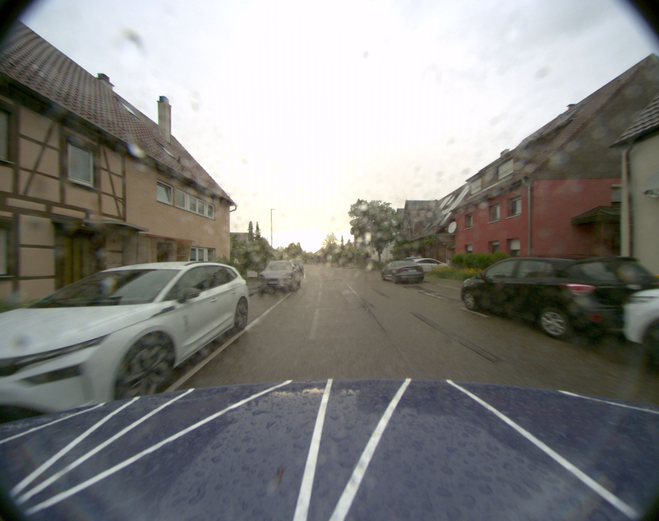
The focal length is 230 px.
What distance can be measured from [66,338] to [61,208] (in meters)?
7.18

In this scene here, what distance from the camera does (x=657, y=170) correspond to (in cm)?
725

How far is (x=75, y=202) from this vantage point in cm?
697

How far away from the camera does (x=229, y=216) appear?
54.1 ft

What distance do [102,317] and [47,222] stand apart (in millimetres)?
6331

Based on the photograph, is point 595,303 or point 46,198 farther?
point 46,198

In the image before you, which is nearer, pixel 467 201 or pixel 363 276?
pixel 467 201

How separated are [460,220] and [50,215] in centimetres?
2278

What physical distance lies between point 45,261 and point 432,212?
3490 cm

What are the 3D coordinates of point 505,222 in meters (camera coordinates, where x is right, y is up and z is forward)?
(10.58, 2.48, 14.02)

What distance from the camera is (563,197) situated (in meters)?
11.7

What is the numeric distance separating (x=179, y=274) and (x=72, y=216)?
20.4 feet

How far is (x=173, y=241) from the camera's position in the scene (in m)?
9.82

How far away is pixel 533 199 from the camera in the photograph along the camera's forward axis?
39.2 ft

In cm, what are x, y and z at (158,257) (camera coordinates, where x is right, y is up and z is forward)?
(-786, 25, 1057)

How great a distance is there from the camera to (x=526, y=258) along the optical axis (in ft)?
40.8

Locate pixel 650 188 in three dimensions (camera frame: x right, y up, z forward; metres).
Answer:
(9.96, 2.31, 7.22)

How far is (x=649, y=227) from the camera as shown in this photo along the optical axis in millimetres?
7398

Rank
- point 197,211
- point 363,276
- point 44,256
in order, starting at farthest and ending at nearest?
point 363,276
point 197,211
point 44,256

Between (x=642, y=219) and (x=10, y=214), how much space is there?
1811 cm

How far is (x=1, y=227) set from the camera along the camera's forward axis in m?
5.47

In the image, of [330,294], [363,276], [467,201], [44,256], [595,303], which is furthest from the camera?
[363,276]

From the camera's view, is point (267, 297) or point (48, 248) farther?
point (267, 297)
